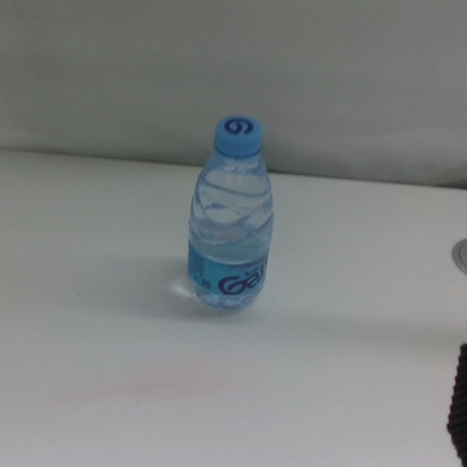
How far are you from the blue label at (223, 278)? Measure from the fingertips. Answer in a sentence. Answer: That's about 338 mm.
Relative to the gripper, how far over to the left or right is the bottle? Tell me briefly. Answer: 23 mm right, roughly.
Report the distance the bottle lies ahead of the fingertips along the gripper's heading. Tell me briefly. Answer: Roughly 304 mm.
